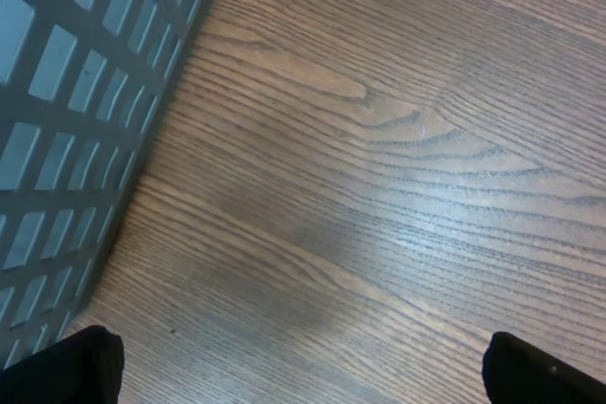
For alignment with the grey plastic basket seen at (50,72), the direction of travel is left.
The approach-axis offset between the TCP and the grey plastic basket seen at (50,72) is 76 millimetres.
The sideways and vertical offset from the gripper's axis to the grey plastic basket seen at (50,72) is 90 millimetres left and 57 millimetres up.
